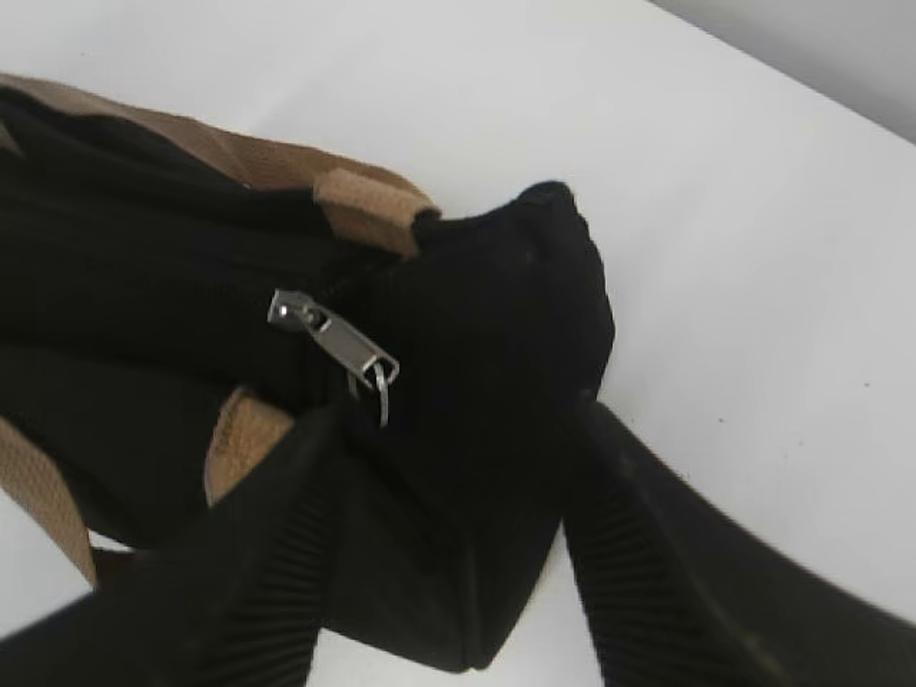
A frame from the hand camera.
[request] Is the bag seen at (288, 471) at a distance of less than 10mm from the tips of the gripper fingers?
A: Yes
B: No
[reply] B
